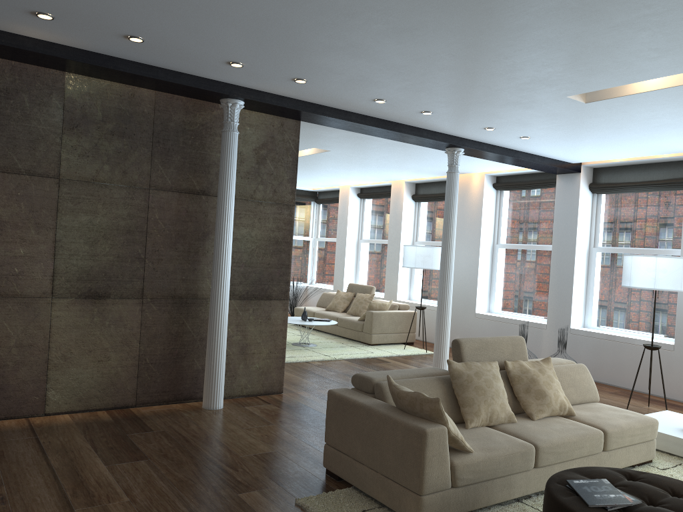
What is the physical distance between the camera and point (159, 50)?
14.9 feet

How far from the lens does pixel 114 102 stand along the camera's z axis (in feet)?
17.0

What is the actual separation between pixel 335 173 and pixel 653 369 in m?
6.17

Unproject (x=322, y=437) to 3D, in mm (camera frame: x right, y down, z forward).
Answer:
(-158, 1504, 4913)

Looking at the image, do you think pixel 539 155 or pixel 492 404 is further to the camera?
pixel 539 155

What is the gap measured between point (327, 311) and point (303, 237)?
3.72 meters

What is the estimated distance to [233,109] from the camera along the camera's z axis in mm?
5514

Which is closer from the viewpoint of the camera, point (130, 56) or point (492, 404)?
point (492, 404)

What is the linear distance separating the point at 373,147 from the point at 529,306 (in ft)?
12.1

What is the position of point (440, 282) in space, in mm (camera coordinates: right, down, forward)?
(1211, 322, 7232)

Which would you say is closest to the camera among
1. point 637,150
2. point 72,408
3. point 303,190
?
point 72,408

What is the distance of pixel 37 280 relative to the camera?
490 cm

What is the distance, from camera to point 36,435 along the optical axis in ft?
14.7

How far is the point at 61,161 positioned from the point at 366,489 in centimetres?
361

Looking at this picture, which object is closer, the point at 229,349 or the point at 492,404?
the point at 492,404

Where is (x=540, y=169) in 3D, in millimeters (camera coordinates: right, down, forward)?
(2822, -1224, 8384)

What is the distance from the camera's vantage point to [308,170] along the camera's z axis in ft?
35.5

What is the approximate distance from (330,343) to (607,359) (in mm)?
4211

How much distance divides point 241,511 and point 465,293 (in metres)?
7.23

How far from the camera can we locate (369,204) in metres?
13.1

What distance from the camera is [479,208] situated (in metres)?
9.94

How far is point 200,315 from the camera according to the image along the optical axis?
5.73 m

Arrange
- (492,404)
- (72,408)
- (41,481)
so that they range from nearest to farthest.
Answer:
(41,481)
(492,404)
(72,408)
